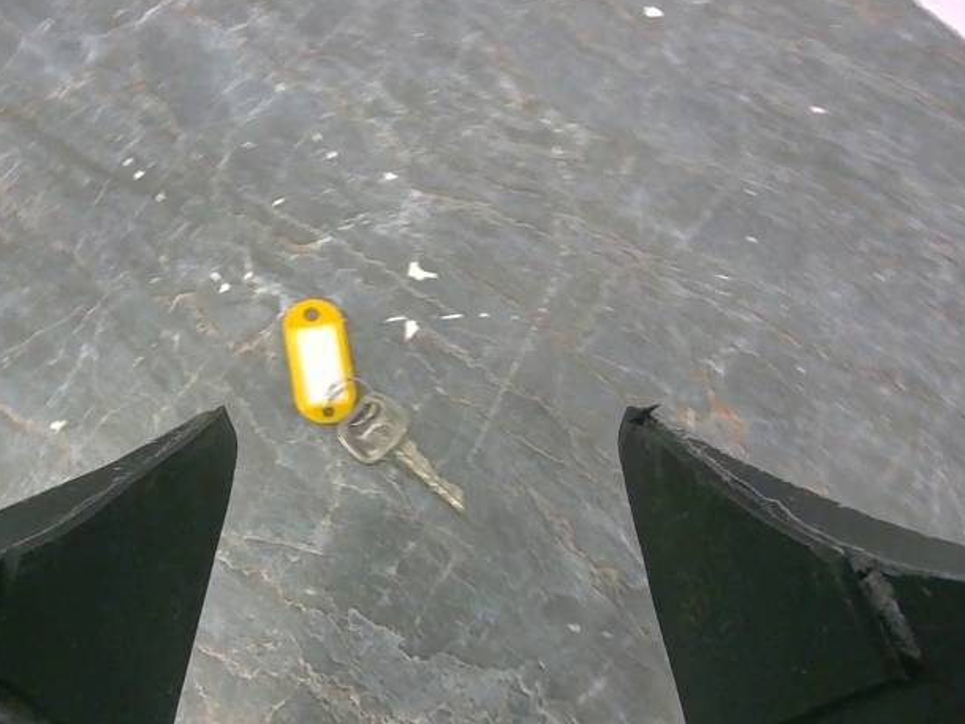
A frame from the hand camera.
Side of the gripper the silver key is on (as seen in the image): left
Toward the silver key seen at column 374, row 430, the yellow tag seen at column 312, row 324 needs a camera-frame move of 0.023 meters right, 0.038 meters down and 0.007 meters back.
